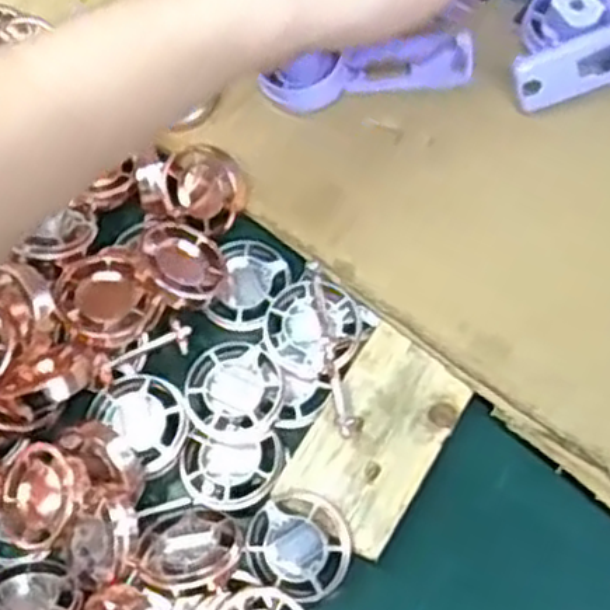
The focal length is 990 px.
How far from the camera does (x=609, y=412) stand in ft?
1.185

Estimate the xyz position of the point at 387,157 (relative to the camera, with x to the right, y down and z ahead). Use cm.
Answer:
(3.5, -6.3, 42.0)

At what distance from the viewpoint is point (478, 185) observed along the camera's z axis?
0.410 metres

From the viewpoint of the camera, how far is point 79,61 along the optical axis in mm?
311

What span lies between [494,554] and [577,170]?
0.161m

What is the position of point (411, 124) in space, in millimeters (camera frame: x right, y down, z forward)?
(46, -78, 425)

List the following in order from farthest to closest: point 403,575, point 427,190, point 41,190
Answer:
point 427,190 > point 403,575 > point 41,190

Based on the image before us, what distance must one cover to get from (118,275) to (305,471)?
107mm

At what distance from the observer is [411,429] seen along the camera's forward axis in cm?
38.0

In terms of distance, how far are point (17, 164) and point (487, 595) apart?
0.225 meters

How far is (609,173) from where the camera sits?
40.7 centimetres

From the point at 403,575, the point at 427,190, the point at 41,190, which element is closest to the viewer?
the point at 41,190

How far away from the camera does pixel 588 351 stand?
0.373m

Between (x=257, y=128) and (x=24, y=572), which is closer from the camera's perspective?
(x=24, y=572)

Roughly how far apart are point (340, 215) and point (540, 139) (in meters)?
0.092

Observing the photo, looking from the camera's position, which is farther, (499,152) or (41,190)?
(499,152)

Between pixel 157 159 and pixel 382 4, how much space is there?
0.122m

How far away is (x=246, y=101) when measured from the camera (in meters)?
0.439

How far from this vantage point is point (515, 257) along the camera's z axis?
39.3cm

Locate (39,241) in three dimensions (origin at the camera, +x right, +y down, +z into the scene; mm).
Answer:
(-107, -25, 404)

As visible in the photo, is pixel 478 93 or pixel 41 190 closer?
pixel 41 190

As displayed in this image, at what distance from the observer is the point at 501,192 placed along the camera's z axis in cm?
40.8

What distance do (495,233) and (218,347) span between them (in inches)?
4.77
